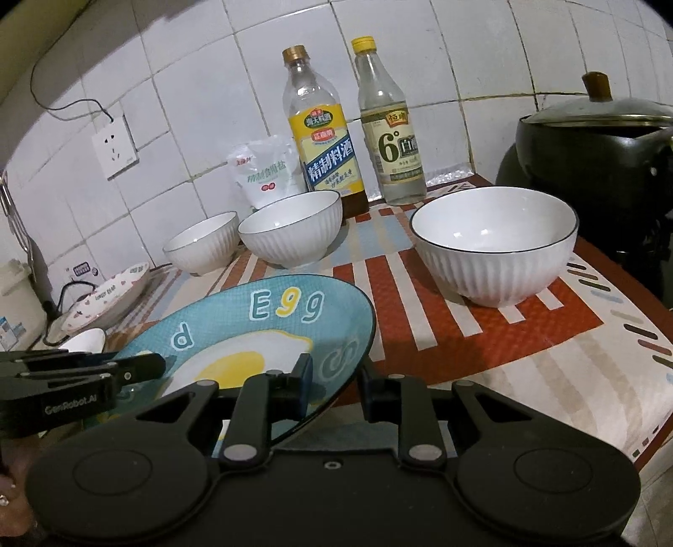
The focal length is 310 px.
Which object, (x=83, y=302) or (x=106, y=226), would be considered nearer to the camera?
(x=83, y=302)

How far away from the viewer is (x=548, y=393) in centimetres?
12.7

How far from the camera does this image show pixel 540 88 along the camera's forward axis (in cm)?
35.8

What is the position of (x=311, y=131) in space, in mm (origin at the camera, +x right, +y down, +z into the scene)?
(-26, -208, 368)

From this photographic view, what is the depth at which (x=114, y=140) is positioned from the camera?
0.402 meters

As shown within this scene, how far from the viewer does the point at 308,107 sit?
1.177ft

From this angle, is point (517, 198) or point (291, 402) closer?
point (291, 402)

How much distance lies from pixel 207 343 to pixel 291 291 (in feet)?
0.250

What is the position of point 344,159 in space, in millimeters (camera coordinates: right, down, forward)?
(18, -176, 391)

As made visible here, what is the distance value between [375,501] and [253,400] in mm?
45

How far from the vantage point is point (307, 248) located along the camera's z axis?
308 millimetres

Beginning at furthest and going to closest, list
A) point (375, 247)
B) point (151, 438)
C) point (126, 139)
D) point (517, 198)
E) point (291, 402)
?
1. point (126, 139)
2. point (375, 247)
3. point (517, 198)
4. point (291, 402)
5. point (151, 438)

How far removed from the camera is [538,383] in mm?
135

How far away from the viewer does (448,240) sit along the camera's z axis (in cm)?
23.0

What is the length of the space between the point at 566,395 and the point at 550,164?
280 mm

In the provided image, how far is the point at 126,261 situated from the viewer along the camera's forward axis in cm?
53.3

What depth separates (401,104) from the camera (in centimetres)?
35.2

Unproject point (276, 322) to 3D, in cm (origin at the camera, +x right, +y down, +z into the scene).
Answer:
(-3.9, 2.2, 22.4)

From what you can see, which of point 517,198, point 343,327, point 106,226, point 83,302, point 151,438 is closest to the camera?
point 151,438

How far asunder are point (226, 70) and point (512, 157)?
1.527 feet

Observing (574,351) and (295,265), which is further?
(295,265)

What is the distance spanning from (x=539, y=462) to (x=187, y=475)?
0.069 m

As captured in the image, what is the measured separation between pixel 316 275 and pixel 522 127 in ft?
1.081
